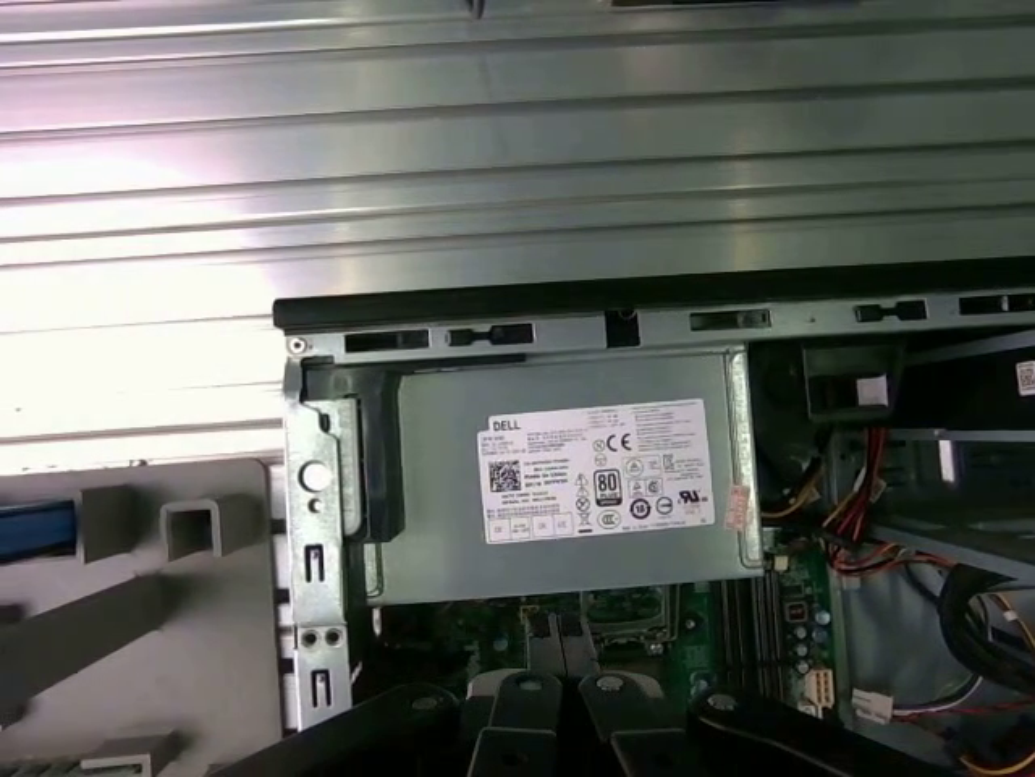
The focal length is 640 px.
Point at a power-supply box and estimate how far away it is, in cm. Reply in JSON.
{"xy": [566, 488], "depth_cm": 21.4}
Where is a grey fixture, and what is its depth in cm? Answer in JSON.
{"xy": [164, 536], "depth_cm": 32.1}
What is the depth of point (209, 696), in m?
0.356
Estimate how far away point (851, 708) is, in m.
0.357
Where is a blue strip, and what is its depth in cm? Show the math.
Position in the image: (33, 525)
Endpoints: (35, 505), (40, 555)
Span in the image = √((40 − 35)² + (555 − 505)²) = 50 px
Physical span ≈ 2.4 cm
Distance from the camera = focal length × physical span ÷ span in the image = 640 × 2.4 ÷ 50 = 30.7 cm
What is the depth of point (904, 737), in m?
0.360
